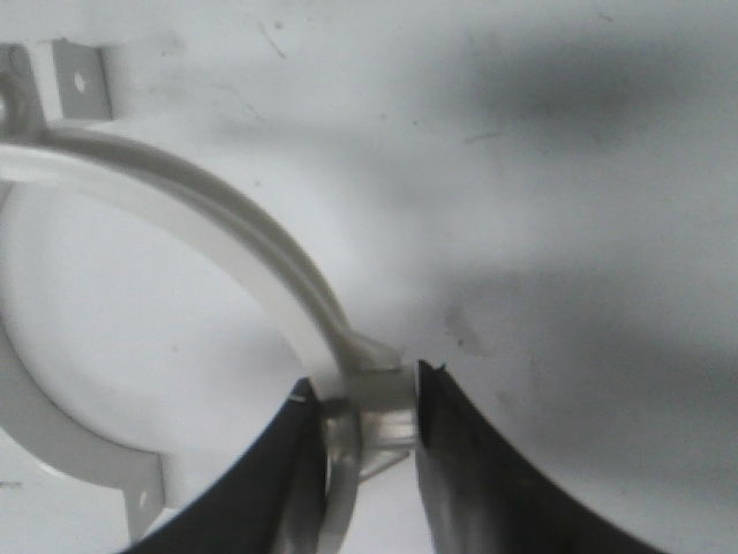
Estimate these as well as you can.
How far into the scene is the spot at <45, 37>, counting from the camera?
6.8 in
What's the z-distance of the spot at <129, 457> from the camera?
7.6 in
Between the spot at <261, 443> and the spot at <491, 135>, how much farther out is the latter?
2.7 in
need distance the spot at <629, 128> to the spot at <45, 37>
6.7 in
